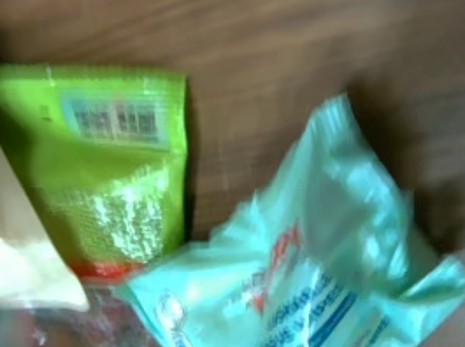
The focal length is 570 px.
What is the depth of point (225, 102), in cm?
18.5
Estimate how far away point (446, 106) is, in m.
0.159
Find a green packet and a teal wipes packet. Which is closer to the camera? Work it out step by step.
Green packet: at (85, 120), depth ~ 19.4 cm
Teal wipes packet: at (283, 304), depth ~ 16.1 cm
Depths: 16.1 < 19.4
Answer: teal wipes packet
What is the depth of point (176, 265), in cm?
19.8
